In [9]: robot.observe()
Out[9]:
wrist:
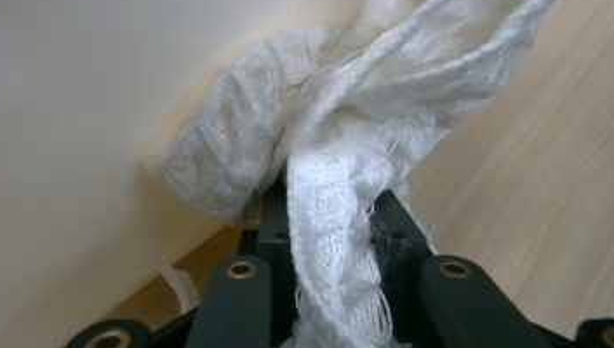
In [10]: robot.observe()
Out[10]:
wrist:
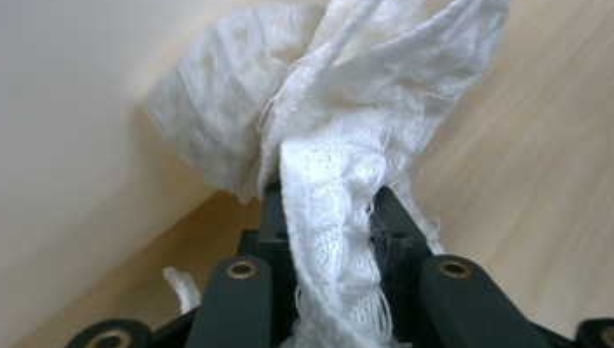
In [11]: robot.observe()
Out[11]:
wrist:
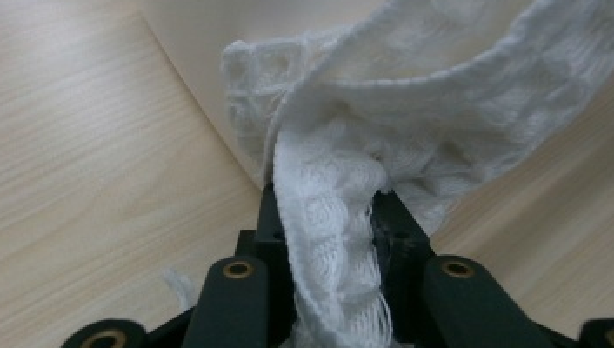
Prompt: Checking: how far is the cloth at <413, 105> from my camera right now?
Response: ~3.5 in

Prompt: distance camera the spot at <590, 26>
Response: ~3.1 in

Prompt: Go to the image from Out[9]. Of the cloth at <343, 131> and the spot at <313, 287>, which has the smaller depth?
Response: the spot at <313, 287>

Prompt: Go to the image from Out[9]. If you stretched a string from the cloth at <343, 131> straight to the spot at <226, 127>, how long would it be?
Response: ~1.1 in

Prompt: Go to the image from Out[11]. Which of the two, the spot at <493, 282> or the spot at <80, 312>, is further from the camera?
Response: the spot at <80, 312>

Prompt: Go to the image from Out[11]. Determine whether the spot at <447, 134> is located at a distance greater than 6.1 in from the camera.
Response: no

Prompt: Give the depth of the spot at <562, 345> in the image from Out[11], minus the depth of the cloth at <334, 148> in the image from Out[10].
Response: -1.2 in

